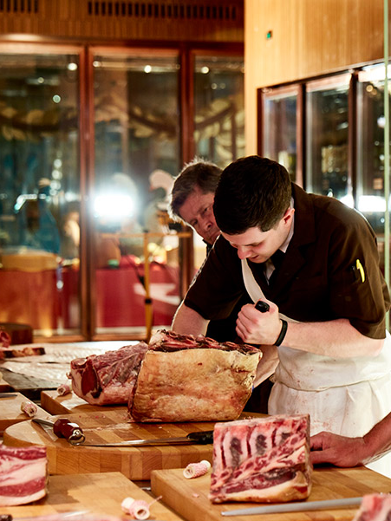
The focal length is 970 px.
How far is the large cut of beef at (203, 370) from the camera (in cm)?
279.7
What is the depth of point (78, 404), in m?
3.170
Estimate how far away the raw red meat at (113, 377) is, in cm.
304.9
